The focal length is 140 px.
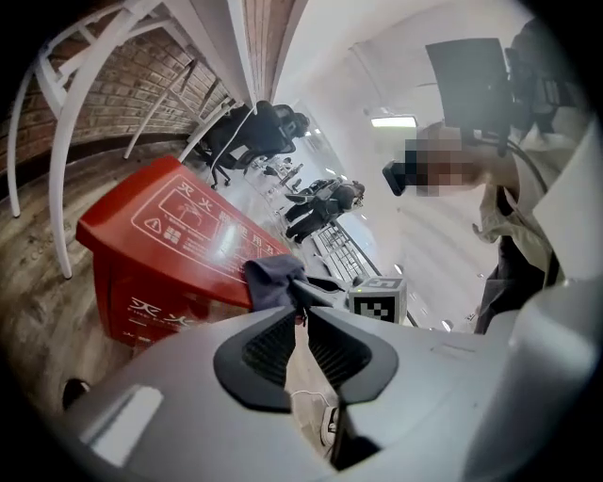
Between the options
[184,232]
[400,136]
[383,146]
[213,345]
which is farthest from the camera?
[383,146]

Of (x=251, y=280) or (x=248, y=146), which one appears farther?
(x=248, y=146)

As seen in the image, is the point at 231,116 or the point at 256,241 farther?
the point at 231,116

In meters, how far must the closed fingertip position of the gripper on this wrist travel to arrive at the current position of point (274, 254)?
0.210

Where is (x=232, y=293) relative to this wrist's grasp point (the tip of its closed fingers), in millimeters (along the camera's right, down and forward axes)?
(-93, 14, 50)

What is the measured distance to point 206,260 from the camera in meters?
0.152

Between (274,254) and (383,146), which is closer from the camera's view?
(274,254)

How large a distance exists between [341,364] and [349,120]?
4.388 meters

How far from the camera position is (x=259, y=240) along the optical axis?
285 mm

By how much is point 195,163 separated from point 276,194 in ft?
7.311

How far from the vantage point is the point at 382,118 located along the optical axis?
212.7 centimetres

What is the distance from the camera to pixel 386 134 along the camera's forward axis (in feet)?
9.129

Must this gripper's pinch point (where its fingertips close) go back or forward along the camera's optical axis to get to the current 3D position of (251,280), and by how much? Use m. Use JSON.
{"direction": "forward", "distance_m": 0.086}

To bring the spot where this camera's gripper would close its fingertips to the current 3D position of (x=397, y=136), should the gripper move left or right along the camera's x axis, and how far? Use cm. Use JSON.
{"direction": "right", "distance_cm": 231.3}

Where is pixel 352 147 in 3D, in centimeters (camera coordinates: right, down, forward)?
(145.9, -258.3, 345.5)

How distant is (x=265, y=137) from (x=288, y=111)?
27.9cm

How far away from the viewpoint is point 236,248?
21.2 cm

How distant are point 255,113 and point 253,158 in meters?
0.703

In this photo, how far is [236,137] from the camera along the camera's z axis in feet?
3.221

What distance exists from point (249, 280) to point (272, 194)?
323.7cm

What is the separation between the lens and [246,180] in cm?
238.7

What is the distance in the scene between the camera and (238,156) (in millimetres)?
1119

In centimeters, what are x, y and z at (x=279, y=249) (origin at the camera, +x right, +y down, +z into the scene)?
(-5.3, 2.5, 34.8)

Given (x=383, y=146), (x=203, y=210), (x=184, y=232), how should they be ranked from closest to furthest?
(x=184, y=232), (x=203, y=210), (x=383, y=146)

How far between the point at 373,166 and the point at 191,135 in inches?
172.57

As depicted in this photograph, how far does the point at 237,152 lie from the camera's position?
1085 millimetres

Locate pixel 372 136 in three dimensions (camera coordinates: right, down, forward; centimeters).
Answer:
(195.1, -278.5, 313.3)
